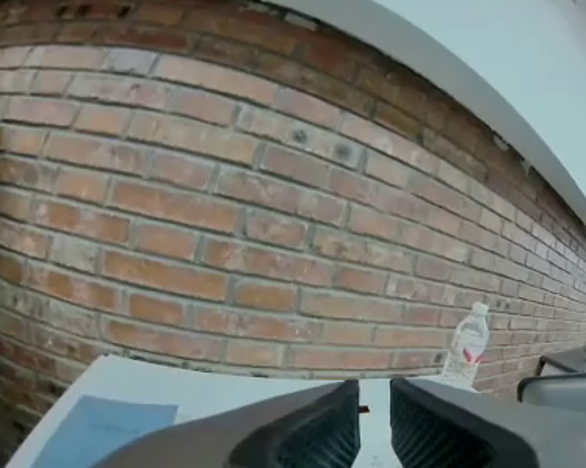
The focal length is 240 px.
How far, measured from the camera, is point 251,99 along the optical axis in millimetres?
428

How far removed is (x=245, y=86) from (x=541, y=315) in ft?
4.121

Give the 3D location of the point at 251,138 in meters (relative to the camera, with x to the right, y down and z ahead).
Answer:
(-0.078, -0.170, 0.432)

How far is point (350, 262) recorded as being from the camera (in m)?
0.460

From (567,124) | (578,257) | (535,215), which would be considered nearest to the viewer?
(567,124)

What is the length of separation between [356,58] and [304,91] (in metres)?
0.147

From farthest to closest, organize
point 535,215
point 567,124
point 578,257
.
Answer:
point 578,257 → point 535,215 → point 567,124

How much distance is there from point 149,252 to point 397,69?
2.047ft

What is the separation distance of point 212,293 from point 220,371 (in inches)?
6.16

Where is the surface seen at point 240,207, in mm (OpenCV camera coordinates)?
(-92, -46, 431)

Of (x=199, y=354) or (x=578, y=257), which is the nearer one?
(x=199, y=354)

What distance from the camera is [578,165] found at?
414mm

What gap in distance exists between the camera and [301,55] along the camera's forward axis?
0.436m

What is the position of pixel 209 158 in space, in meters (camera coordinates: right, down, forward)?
(-0.148, -0.130, 0.422)

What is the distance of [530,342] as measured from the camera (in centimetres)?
57.5

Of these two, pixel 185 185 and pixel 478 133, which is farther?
pixel 478 133

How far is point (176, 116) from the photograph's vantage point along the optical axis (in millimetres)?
413

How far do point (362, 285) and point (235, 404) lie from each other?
322mm

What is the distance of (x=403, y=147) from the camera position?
0.472 meters

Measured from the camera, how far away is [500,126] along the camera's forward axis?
0.432m

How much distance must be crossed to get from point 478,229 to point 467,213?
0.065 meters

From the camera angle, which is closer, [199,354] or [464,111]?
[199,354]

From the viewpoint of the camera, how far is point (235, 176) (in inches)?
16.89
